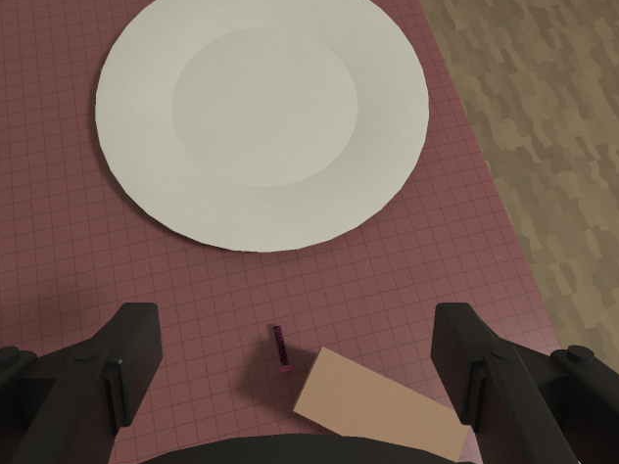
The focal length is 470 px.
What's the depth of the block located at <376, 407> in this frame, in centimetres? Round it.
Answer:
Roughly 27 cm.
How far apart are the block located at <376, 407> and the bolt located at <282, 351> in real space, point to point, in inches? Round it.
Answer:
About 3 in, straight-line.
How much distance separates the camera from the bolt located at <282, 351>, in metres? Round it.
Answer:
Roughly 0.32 m.
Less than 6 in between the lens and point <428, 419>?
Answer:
No
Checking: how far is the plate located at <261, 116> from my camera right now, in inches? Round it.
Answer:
About 15 in.
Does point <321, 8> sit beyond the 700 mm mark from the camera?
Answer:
No
